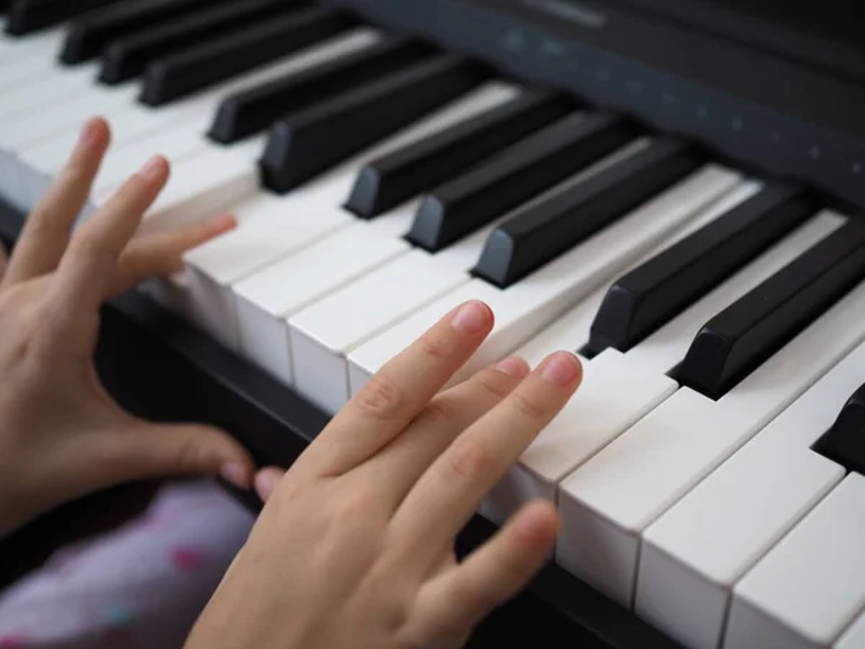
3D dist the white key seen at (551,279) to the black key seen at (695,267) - 41mm
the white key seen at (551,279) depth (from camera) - 473mm
